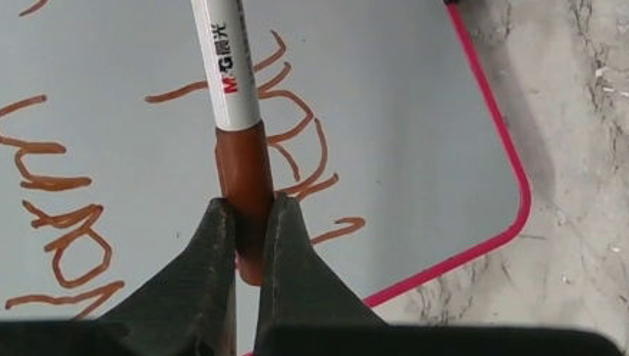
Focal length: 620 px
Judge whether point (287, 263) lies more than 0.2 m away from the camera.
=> nope
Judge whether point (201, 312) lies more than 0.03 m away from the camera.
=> yep
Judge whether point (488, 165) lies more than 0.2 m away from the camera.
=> yep
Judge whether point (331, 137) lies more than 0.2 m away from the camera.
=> yep
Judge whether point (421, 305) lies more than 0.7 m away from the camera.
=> nope
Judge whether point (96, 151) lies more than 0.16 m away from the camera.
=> yep
